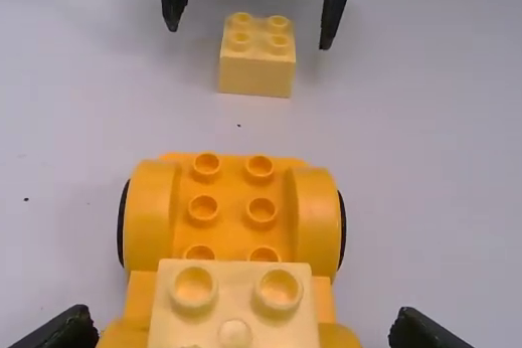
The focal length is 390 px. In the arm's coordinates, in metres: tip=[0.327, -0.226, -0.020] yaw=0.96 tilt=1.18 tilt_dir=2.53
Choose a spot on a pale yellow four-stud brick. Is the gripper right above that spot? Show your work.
Pale yellow four-stud brick: pixel (233, 338)
Spot straight below the gripper: (241, 328)
Error right in the picture ≈ -0.001 m
Error up in the picture ≈ -0.011 m
Picture right, in the arm's axes = (cos(yaw), sin(yaw)) = (cos(0.96), sin(0.96)) = (0.574, 0.819)
Picture up, in the arm's axes = (-sin(yaw), cos(yaw)) = (-0.819, 0.574)
Move = error right × picture right + error up × picture up = -0.001 × (0.574, 0.819) + (-0.011) × (-0.819, 0.574) = (0.008, -0.007) m
Target = tip + move = (0.327, -0.226) + (0.008, -0.007) = (0.335, -0.233) m
Distance to move = √(0.008² + (-0.007)²) = 0.011 m
Lined up (within 0.02 m)? 0.011 < 0.02, so yes
